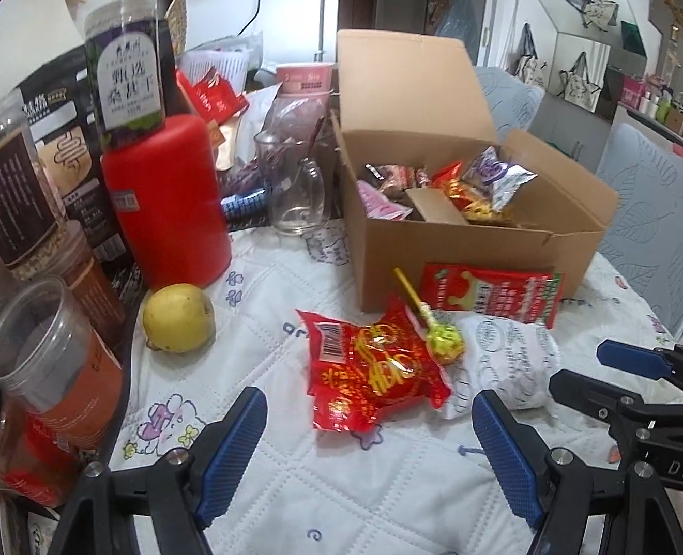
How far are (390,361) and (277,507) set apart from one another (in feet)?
0.38

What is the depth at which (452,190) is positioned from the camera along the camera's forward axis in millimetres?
339

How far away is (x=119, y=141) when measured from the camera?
17.5 cm

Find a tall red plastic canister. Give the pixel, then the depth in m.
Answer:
(166,198), 0.217 m

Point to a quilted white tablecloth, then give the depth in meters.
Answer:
[367,524], 0.139 meters

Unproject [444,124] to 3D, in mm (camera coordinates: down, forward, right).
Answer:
(-218, 392, 139)

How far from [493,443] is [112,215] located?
0.38 m

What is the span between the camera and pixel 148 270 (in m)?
0.26

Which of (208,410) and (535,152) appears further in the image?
(535,152)

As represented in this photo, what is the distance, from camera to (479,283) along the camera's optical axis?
0.746ft

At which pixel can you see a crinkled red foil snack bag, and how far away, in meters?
(373,369), 0.195 meters

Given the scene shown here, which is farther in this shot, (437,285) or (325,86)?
(325,86)

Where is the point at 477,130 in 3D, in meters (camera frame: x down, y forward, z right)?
(-0.217, 0.394, 0.191)

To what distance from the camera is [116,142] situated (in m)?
0.17

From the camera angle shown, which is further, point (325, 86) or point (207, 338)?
point (325, 86)

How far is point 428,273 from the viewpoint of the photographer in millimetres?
228

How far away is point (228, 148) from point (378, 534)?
43.6 cm

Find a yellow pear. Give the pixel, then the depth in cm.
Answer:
[177,317], 20.5 cm

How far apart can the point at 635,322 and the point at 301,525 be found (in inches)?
15.36

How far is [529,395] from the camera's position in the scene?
0.17 m

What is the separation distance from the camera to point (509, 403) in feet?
0.58
